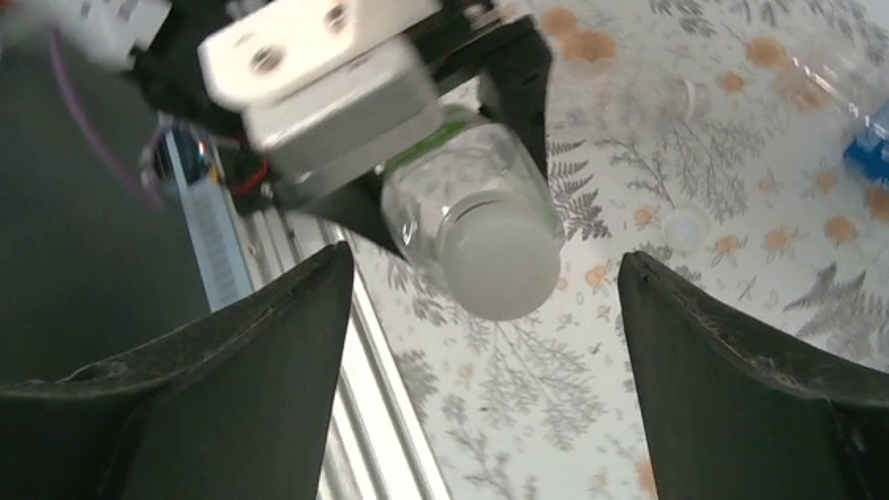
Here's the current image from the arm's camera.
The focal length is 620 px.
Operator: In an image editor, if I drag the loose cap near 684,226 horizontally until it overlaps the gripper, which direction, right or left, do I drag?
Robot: Left
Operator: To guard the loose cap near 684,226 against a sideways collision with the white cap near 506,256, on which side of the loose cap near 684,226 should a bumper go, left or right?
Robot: Left
